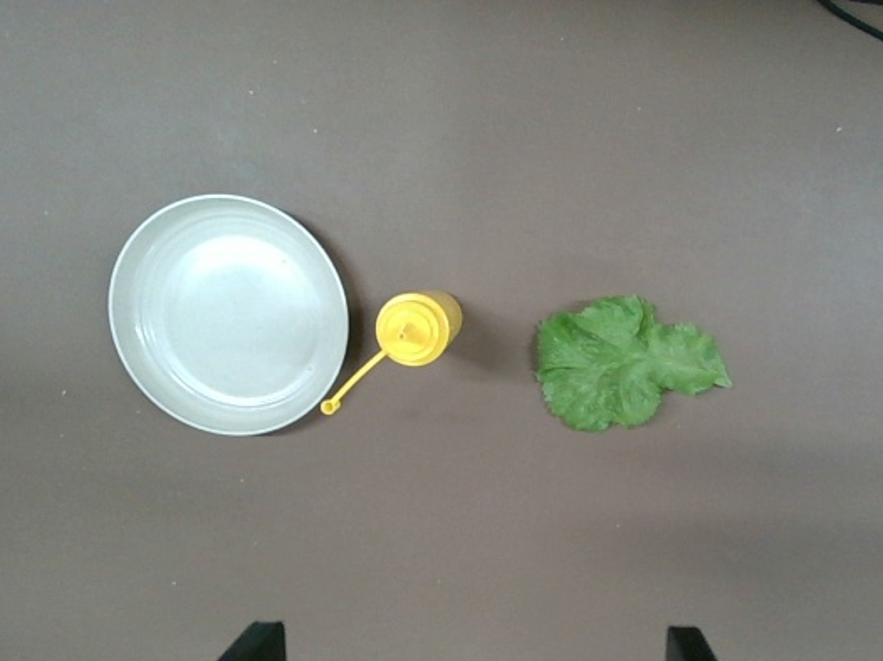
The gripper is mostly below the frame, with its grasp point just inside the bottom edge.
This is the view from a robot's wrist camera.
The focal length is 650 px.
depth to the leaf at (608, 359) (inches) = 21.9
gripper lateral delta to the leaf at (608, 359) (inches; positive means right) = 3.4
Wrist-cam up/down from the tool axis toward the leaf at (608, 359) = up
